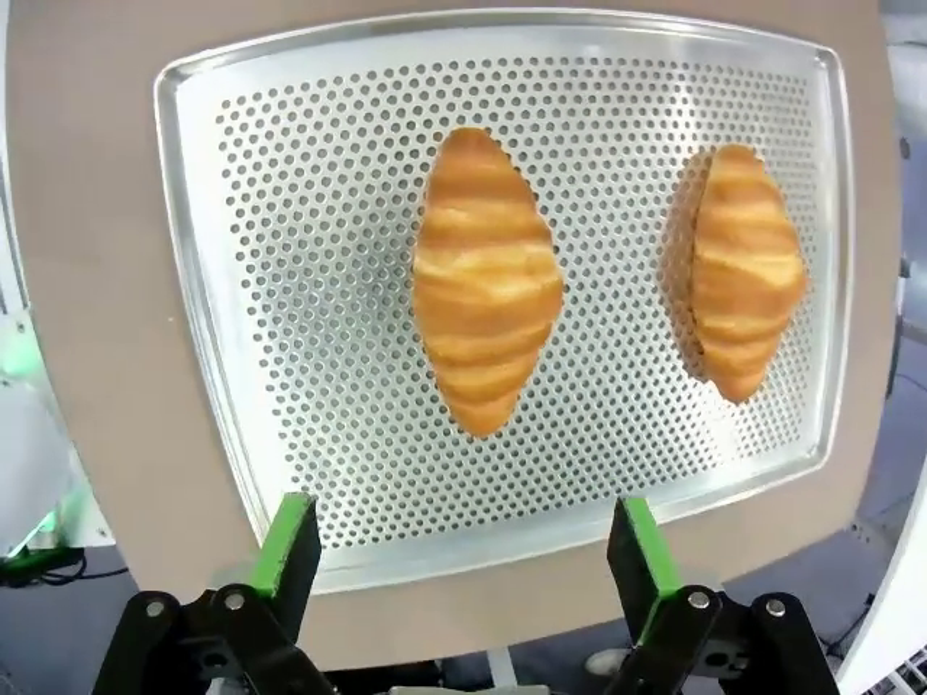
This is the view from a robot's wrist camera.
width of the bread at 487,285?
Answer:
I'd say 6.6 centimetres.
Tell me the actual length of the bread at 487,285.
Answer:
Best guess, 14.4 centimetres.
